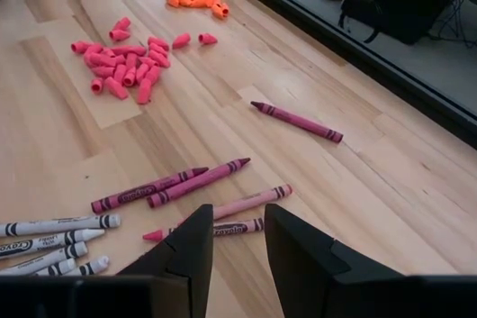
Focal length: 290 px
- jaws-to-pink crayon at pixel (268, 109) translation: right 4.1cm; up 0.6cm; forward 18.7cm
